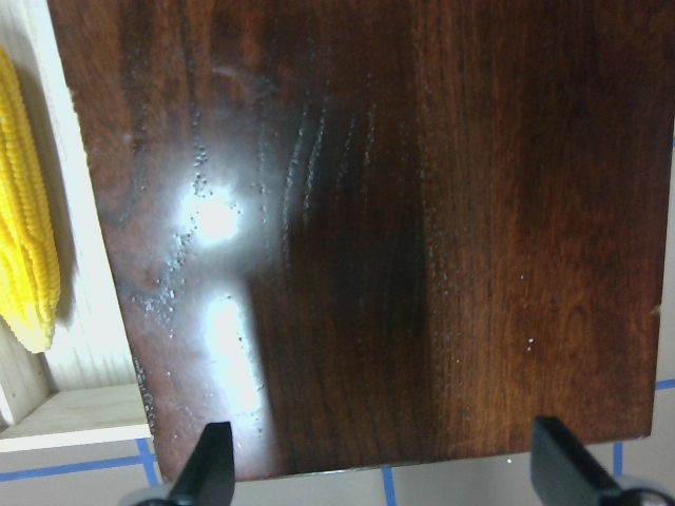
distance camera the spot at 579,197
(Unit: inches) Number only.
8
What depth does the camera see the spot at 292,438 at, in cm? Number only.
24
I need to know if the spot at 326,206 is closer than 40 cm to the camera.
yes
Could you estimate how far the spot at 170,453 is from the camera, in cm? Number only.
24
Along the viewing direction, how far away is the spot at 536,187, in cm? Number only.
21
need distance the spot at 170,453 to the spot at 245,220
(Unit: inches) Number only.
5
